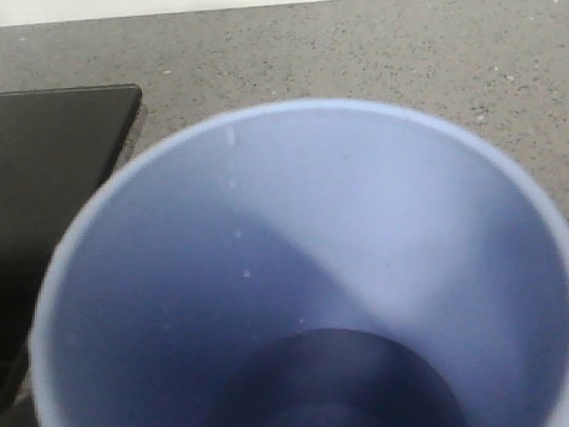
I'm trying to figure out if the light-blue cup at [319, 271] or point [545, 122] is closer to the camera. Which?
light-blue cup at [319, 271]
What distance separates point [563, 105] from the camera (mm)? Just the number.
292
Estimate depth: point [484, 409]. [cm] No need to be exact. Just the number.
8
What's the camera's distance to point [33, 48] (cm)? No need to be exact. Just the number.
40
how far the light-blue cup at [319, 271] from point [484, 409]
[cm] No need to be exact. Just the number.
4
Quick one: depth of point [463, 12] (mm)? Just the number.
377
